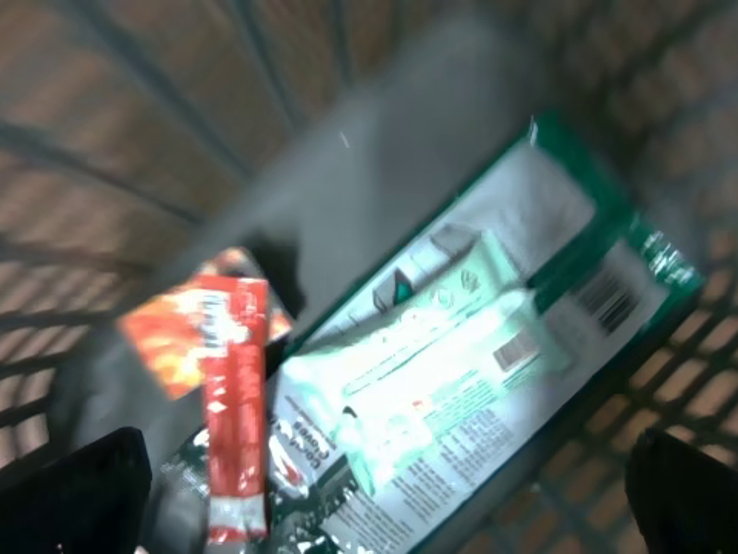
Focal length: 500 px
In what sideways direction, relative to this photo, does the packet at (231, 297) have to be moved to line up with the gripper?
Right
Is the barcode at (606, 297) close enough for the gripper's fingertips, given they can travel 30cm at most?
Yes
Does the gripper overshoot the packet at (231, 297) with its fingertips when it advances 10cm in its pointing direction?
No
